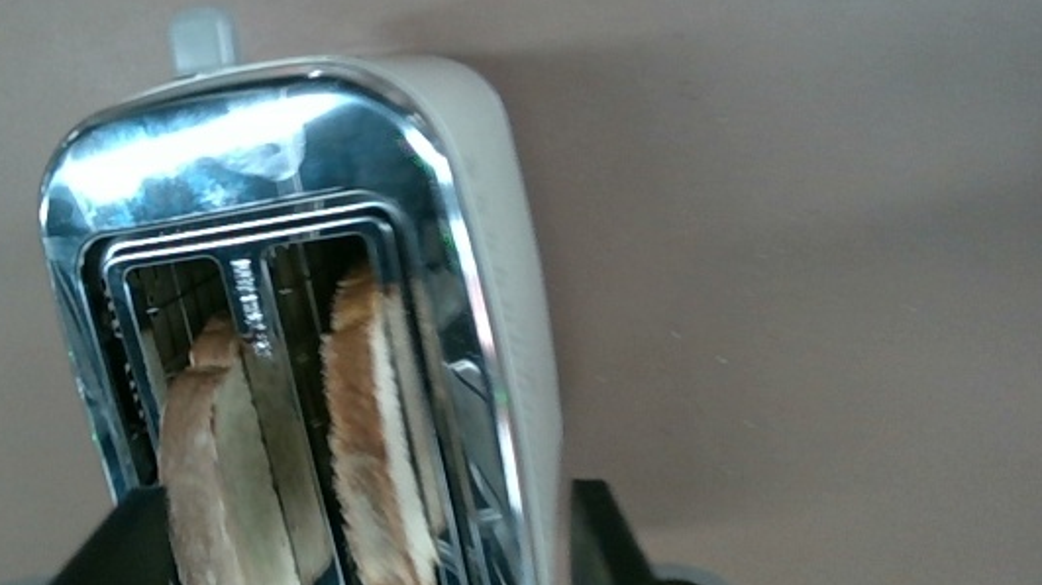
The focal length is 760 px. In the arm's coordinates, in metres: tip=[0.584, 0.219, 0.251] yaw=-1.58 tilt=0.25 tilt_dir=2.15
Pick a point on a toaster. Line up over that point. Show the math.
Toaster: at (224, 197)
Where the gripper would land: (441, 358)
Gap right in the image ≈ -0.067 m
Gap up in the image ≈ 0.051 m
Image right, in the arm's axes = (cos(yaw), sin(yaw)) = (cos(-1.58), sin(-1.58)) = (-0.009, -1.000)
Image up, in the arm's axes = (-sin(yaw), cos(yaw)) = (1.000, -0.009)
Move = gap right × image right + gap up × image up = -0.067 × (-0.009, -1.000) + 0.051 × (1.000, -0.009) = (0.052, 0.067) m
New position = tip + move = (0.584, 0.219) + (0.052, 0.067) = (0.636, 0.286) m
Length of the move = √(0.052² + 0.067²) = 0.085 m
Lined up already (within 0.02 m)? 0.085 ≥ 0.02, so no
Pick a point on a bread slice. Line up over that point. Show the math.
Bread slice: at (367, 360)
Where the gripper would land: (441, 358)
Gap right in the image ≈ -0.019 m
Gap up in the image ≈ 0.006 m
Image right, in the arm's axes = (cos(yaw), sin(yaw)) = (cos(-1.58), sin(-1.58)) = (-0.009, -1.000)
Image up, in the arm's axes = (-sin(yaw), cos(yaw)) = (1.000, -0.009)
Move = gap right × image right + gap up × image up = -0.019 × (-0.009, -1.000) + 0.006 × (1.000, -0.009) = (0.006, 0.019) m
New position = tip + move = (0.584, 0.219) + (0.006, 0.019) = (0.590, 0.238) m
Length of the move = √(0.006² + 0.019²) = 0.01992 m
Lined up already (within 0.02 m)? 0.01992 < 0.02, so yes
